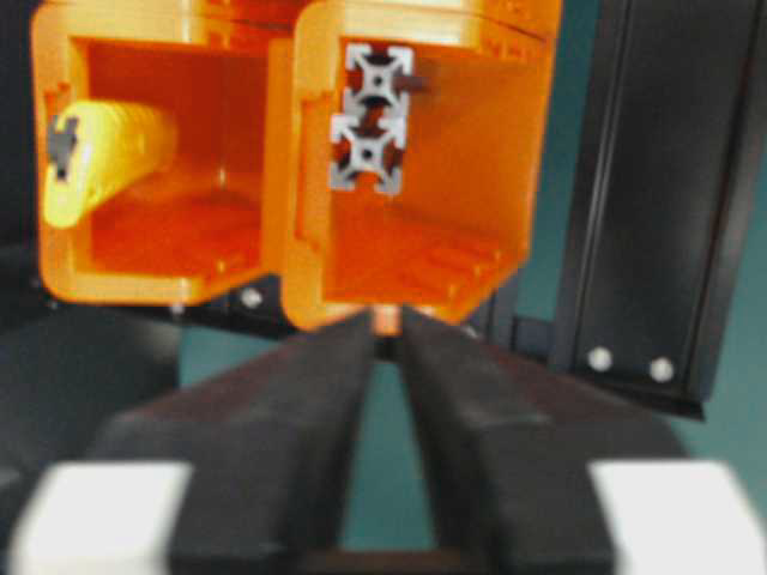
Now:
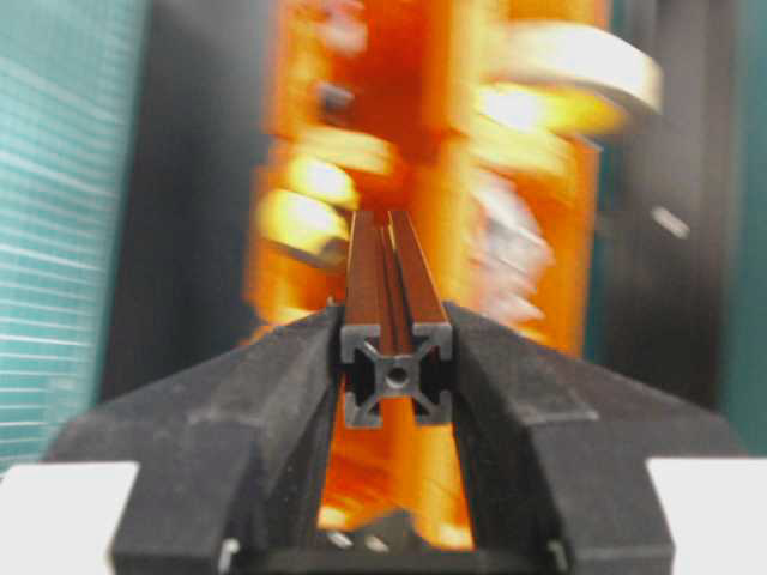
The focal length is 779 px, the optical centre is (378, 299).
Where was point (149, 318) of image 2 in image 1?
out of view
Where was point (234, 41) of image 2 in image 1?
out of view
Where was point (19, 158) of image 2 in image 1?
out of view
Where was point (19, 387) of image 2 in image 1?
out of view
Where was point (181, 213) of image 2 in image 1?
out of view
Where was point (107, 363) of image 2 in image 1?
out of view
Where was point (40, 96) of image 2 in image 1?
out of view
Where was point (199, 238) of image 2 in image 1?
out of view
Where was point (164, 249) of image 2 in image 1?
out of view
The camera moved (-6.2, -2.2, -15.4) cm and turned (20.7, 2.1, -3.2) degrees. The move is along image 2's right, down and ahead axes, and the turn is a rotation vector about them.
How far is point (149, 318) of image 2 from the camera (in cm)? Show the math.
In image 1: out of view, so can't triangulate
Depth by eye ≈ 55.7 cm
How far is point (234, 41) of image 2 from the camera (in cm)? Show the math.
In image 1: out of view, so can't triangulate
Depth by eye ≈ 63.8 cm
